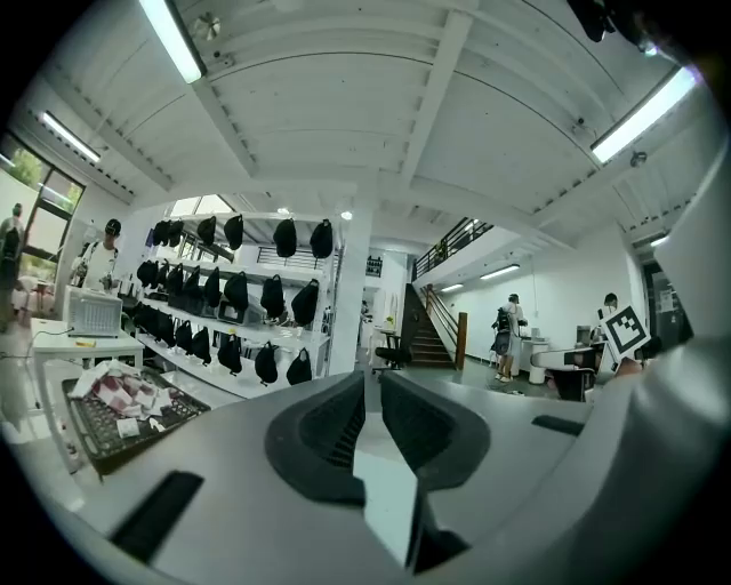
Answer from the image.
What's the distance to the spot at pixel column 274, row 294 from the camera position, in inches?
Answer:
37.9 in, roughly.
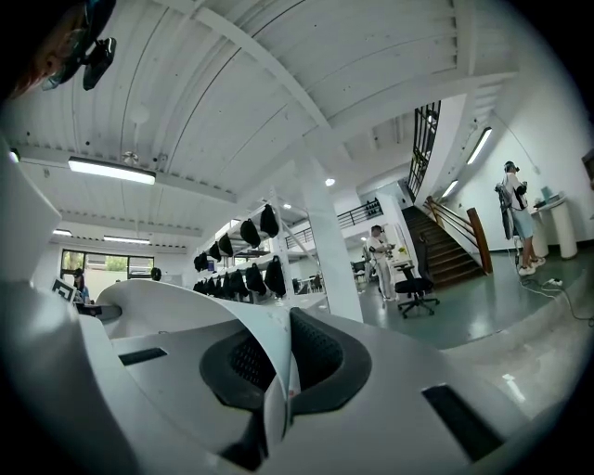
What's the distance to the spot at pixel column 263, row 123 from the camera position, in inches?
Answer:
51.8 in, roughly.
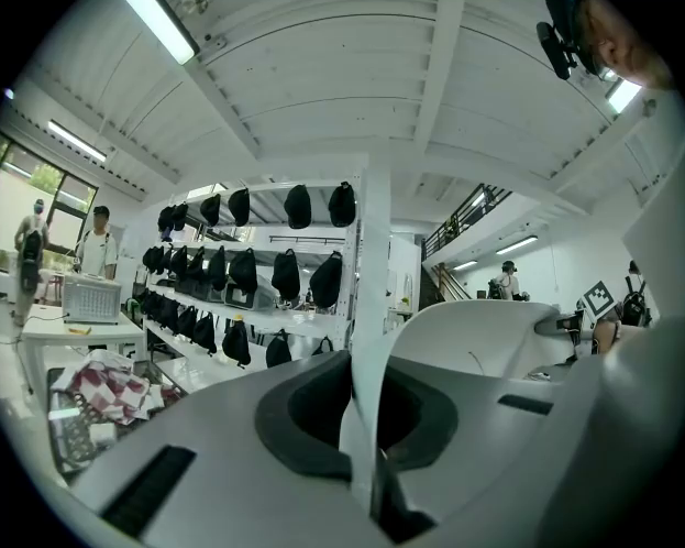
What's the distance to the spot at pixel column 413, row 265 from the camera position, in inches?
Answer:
128.4 in, roughly.
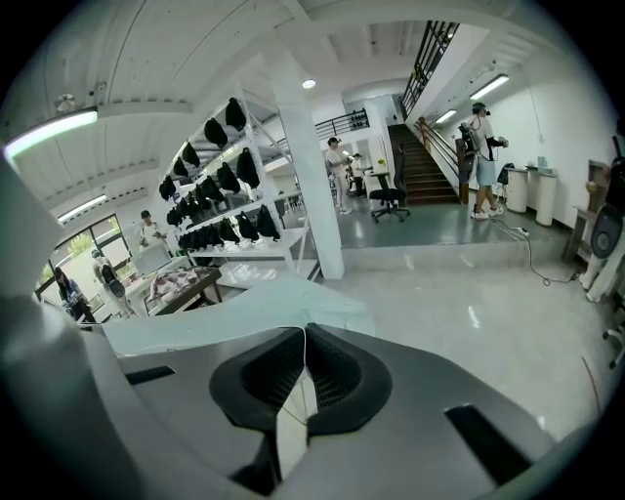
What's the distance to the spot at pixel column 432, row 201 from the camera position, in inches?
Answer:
97.3 in, roughly.
